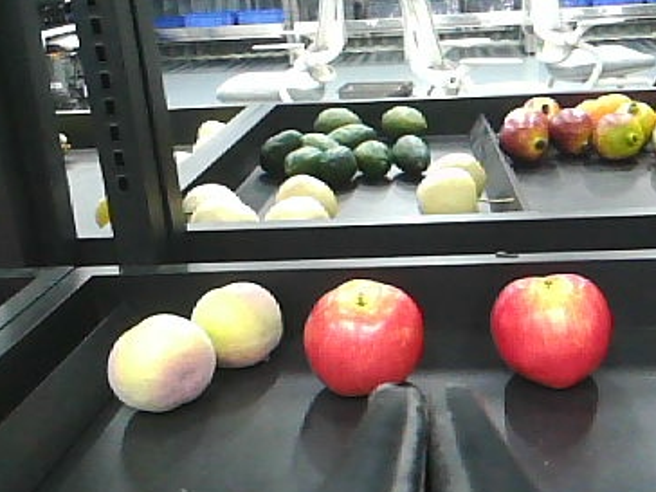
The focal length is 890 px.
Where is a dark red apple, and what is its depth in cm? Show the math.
Location: (554, 321)
Edges: (492, 331), (611, 331)
Span in pixels = 611 - 492 = 119 px
Real span ≈ 9.5 cm
Depth = focal length * real span / span in pixels = 890 * 9.5 / 119 = 71.1 cm
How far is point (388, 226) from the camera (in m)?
0.925
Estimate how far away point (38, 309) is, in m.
0.779
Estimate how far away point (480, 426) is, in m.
0.104
